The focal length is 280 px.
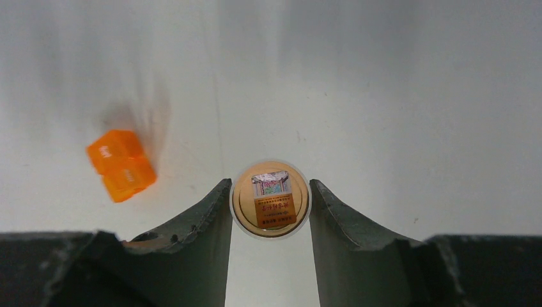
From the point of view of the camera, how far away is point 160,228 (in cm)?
8.4

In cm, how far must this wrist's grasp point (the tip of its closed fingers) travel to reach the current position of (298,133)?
7.5

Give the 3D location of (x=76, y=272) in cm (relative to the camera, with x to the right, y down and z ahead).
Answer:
(-2.5, 1.5, 3.5)

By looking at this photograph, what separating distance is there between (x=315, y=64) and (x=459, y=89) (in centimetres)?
9.9

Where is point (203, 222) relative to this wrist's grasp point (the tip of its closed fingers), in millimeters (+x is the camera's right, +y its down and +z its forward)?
(-22, 5, -62)

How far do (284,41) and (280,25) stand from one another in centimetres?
1.2

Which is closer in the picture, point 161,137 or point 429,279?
point 429,279

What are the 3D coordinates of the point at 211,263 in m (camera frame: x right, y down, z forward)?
(-0.021, 0.037, 0.092)

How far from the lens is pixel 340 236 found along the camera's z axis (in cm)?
8.1

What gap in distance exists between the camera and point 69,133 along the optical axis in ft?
0.909

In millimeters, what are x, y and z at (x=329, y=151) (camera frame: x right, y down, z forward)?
(43, -3, 209)

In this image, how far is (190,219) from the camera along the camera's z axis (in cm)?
9.1

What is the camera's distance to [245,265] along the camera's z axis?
0.240 metres

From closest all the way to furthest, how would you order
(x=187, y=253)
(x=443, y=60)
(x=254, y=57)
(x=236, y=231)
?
(x=187, y=253) < (x=443, y=60) < (x=254, y=57) < (x=236, y=231)

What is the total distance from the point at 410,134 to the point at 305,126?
2.94 inches

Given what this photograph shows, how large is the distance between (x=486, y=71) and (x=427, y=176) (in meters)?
0.077

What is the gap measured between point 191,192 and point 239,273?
84mm

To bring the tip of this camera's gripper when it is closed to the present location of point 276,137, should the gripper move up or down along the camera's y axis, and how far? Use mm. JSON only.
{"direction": "up", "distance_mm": 30}

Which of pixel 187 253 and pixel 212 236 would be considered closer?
pixel 187 253

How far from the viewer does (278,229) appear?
0.389 feet

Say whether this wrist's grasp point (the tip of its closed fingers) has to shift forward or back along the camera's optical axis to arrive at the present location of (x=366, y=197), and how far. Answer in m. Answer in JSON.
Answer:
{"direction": "forward", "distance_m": 0.056}

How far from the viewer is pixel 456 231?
0.630ft

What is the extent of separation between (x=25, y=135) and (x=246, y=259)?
0.901ft

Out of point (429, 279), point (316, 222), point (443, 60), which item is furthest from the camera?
point (443, 60)

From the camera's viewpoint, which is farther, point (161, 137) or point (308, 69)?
point (161, 137)

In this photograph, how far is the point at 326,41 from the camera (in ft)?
0.659

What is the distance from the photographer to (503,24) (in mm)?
171
